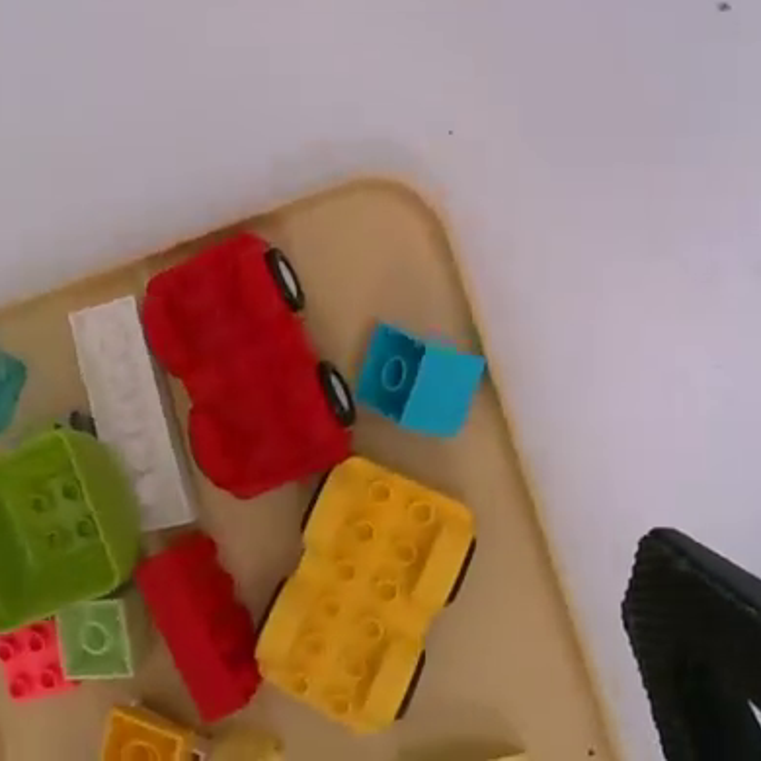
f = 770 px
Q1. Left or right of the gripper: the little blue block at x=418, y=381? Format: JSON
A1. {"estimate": "right"}

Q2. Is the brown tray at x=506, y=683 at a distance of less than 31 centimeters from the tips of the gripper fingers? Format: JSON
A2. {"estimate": true}

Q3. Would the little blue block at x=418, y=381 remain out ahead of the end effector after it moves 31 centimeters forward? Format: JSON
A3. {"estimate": false}

